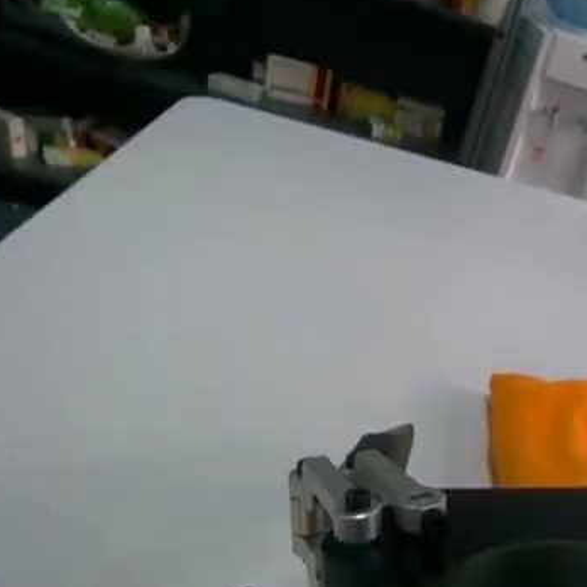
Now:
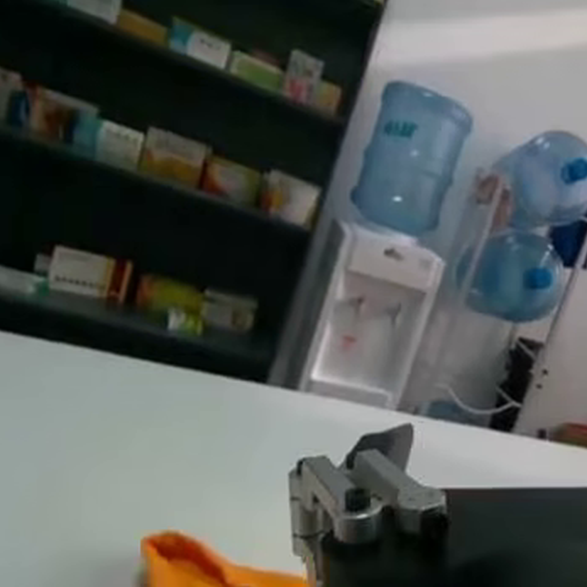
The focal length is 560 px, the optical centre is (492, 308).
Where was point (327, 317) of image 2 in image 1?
[520, 126]
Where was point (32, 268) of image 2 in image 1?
[252, 76]
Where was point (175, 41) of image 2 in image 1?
out of view
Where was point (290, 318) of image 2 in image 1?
[473, 127]
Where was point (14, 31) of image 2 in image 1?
out of view
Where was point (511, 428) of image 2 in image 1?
out of view
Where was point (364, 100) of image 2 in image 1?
out of view
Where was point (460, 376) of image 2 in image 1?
out of view
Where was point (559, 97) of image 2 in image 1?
out of view
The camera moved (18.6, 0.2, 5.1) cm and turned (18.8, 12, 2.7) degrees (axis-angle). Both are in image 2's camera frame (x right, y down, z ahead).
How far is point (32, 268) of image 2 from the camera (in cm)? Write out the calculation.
In image 1: (252, 76)
Lens distortion: too large to triangulate
Depth: about 151.9 cm
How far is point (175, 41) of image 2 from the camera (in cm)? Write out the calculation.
In image 1: out of view, so can't triangulate
Depth: about 140.6 cm
